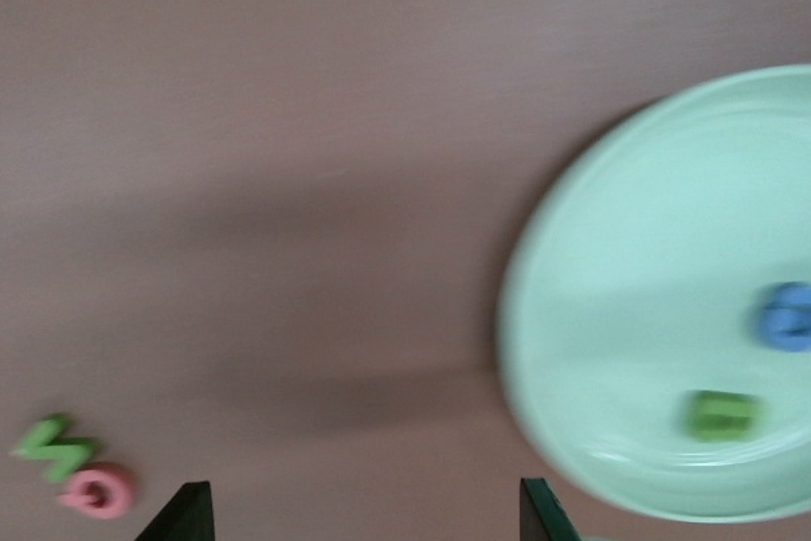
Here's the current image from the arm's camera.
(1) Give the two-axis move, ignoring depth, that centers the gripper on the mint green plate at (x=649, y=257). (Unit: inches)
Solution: right by 5 inches, up by 3 inches
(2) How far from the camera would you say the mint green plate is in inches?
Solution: approx. 9 inches
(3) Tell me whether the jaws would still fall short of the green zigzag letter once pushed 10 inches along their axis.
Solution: no
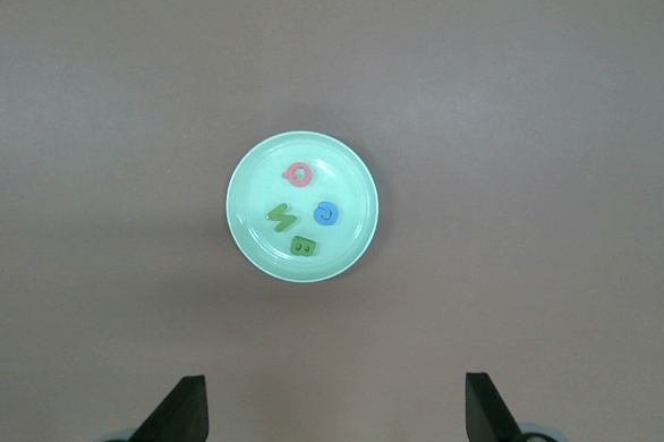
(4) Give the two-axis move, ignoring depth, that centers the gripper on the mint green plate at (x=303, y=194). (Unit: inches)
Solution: left by 3 inches, up by 2 inches
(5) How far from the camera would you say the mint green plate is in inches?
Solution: approx. 23 inches
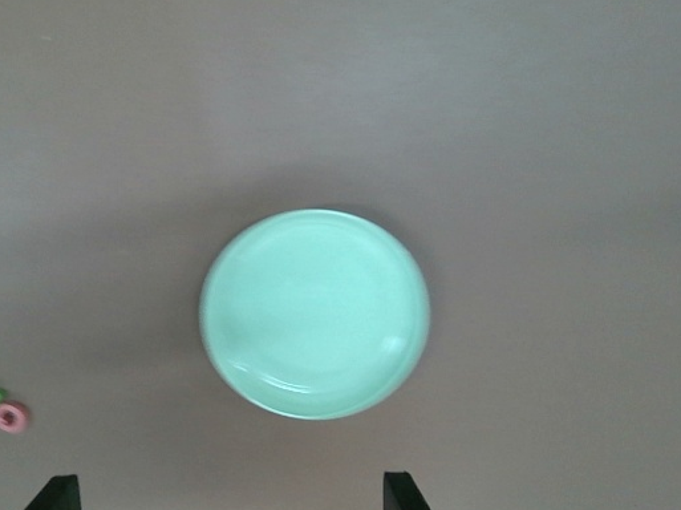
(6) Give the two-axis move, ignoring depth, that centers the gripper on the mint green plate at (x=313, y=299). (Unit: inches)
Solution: right by 2 inches, up by 1 inch
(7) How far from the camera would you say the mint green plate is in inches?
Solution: approx. 19 inches
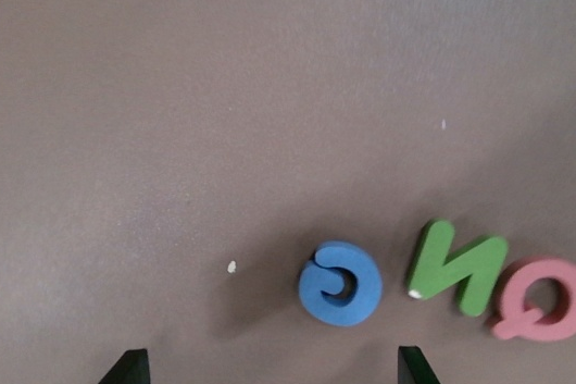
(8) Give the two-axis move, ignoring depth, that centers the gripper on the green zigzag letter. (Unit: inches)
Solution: right by 3 inches, up by 1 inch
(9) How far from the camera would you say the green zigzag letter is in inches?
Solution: approx. 6 inches
